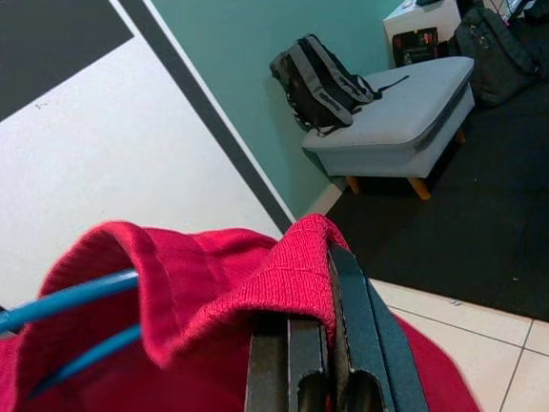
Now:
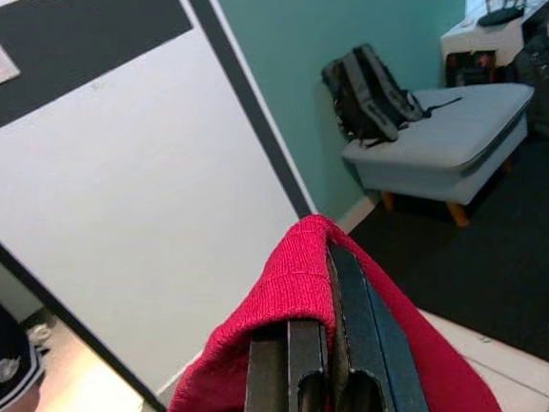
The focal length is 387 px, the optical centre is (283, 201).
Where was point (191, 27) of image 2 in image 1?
[131, 34]
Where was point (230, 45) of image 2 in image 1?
[174, 49]
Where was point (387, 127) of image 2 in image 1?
[341, 112]
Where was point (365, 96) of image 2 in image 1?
[316, 85]
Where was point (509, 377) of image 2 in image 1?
[481, 334]
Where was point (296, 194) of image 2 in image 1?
[262, 189]
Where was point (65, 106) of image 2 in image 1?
[9, 129]
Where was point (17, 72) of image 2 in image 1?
out of view
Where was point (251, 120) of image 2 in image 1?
[205, 122]
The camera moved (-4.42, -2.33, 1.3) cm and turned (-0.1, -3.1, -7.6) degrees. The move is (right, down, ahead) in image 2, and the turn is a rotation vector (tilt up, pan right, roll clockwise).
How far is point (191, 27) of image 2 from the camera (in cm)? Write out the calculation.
In image 1: (131, 34)
Lens distortion: small
Corrected for the turn = (131, 34) rotated by (0.1, 3.1, 7.6) degrees = (177, 19)
Disparity in x = 177 − 191 = -14 px
Pixels from centre = 177 − 283 = -106 px
Depth = (focal length × move right − pixels from centre × move ahead) ÷ disparity = (387 × (-4.42) − (-106) × 1.3) ÷ (-14) = (-1710.54 − (-137.8)) ÷ (-14) = -1572.74 ÷ (-14) = 112.3 cm
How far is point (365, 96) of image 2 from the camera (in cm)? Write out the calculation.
In image 1: (316, 85)
Lens distortion: small
Corrected for the turn = (316, 85) rotated by (0.1, 3.1, 7.6) degrees = (352, 90)
Disparity in x = 352 − 365 = -13 px
Pixels from centre = 352 − 283 = 69 px
Depth = (focal length × move right − pixels from centre × move ahead) ÷ disparity = (387 × (-4.42) − 69 × 1.3) ÷ (-13) = (-1710.54 − 89.7) ÷ (-13) = -1800.24 ÷ (-13) = 138.5 cm
